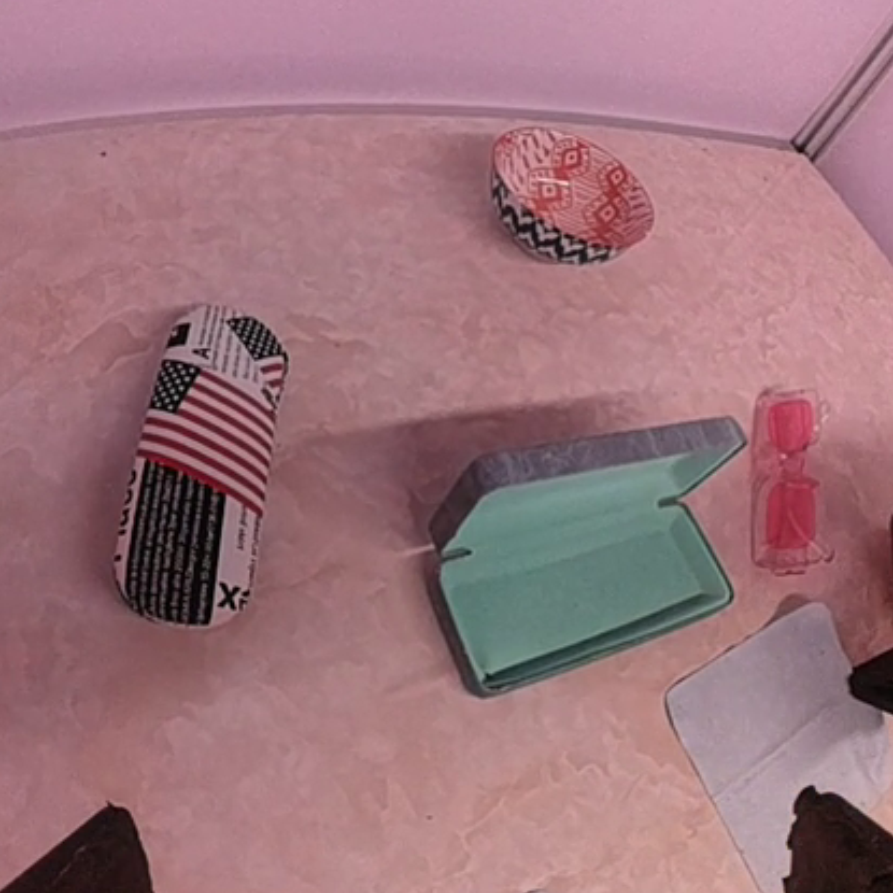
Camera distance of the teal case at x=575, y=551 in meters? No need to be exact. About 0.39 m
How should I move, left or right, to get my gripper in line with the teal case at x=575, y=551? Right
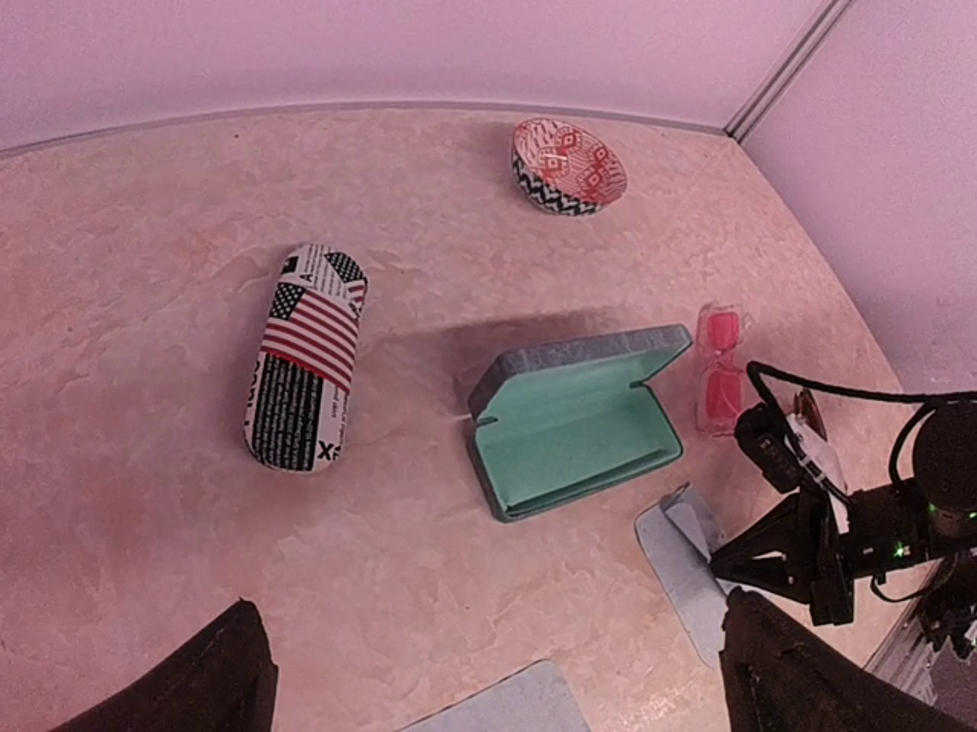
Camera distance of the teal case at x=571, y=420 in meters? No need to be exact. About 0.39 m
How should I move, left or right, to get my gripper in line with the teal case at x=571, y=420? Right
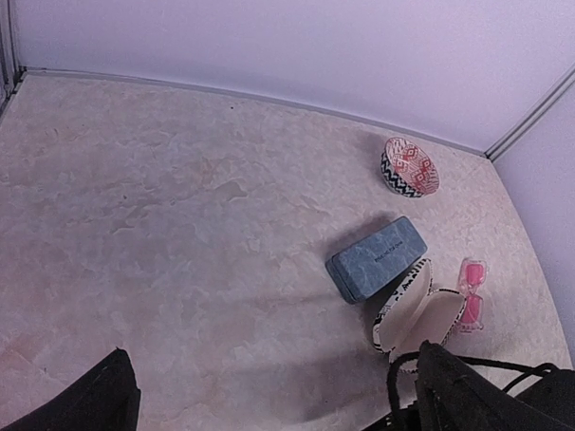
Camera distance of the blue case at x=362, y=269 in meters? No need to be exact. About 0.39 m
How should I move, left or right, to get my gripper in line with the blue case at x=362, y=269? Right
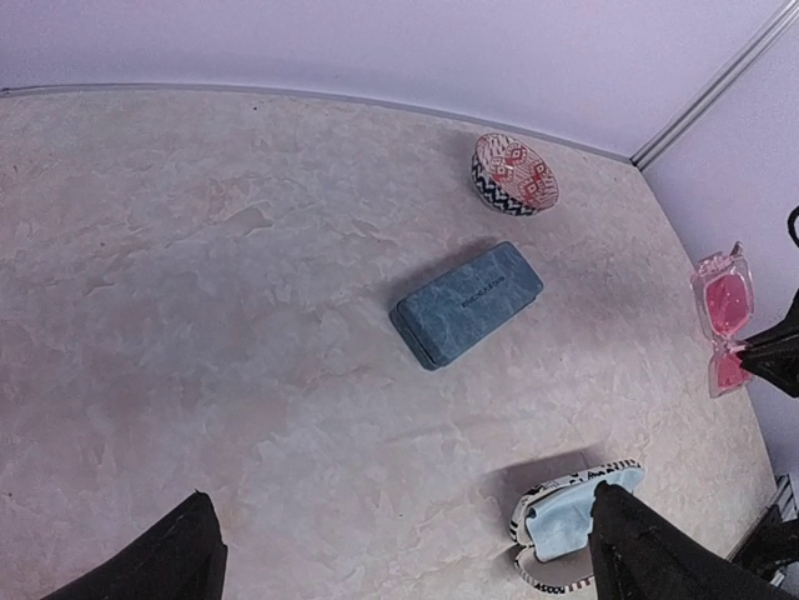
Camera distance of the blue-teal case at x=451, y=313 in meters? No need to be exact. About 0.38 m
How should I move, left or right, to get my gripper in line with the blue-teal case at x=451, y=313? Right
